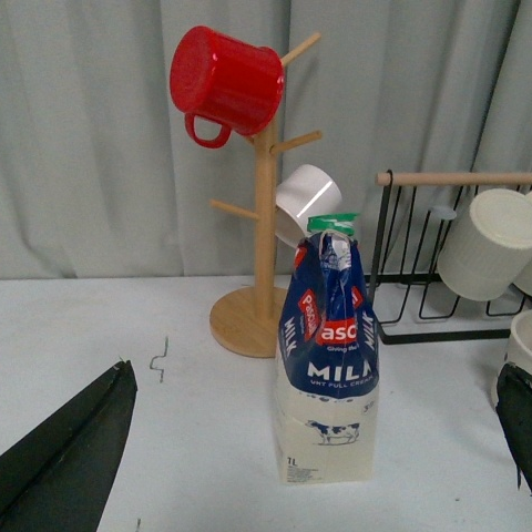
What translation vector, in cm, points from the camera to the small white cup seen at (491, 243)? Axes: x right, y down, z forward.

20.5, -2.7, 40.5

